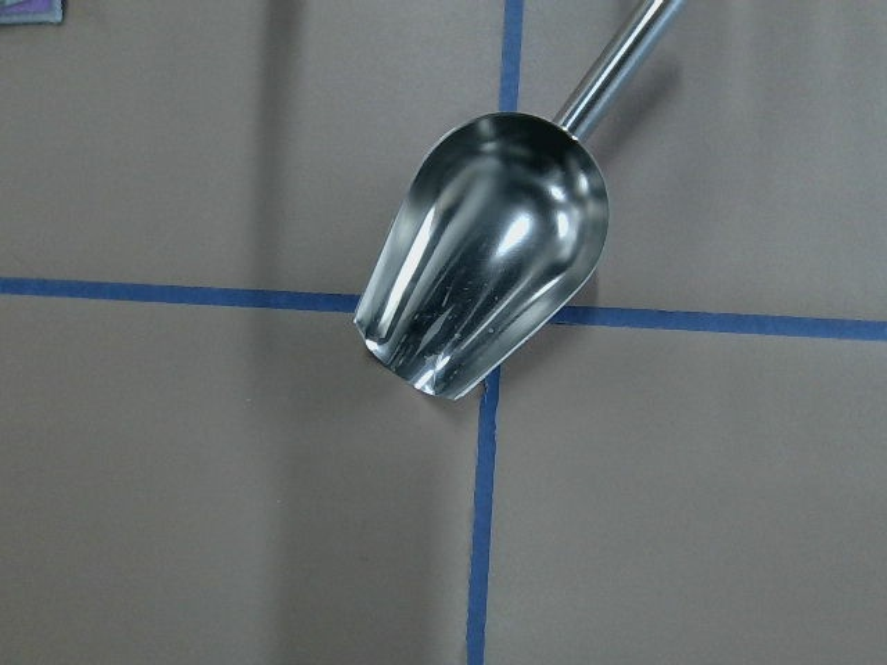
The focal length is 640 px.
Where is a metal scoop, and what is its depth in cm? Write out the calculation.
Position in the image: (496, 234)
Endpoints: (441, 140), (607, 223)
Apparent size = √((607 - 441)² + (223 - 140)²) = 186 px
Real size ≈ 8.8 cm
Distance = focal length · real size / apparent size = 640 · 8.8 / 186 = 30.3 cm
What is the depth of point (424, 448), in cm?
34.6
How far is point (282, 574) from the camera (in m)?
0.35
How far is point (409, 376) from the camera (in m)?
0.34
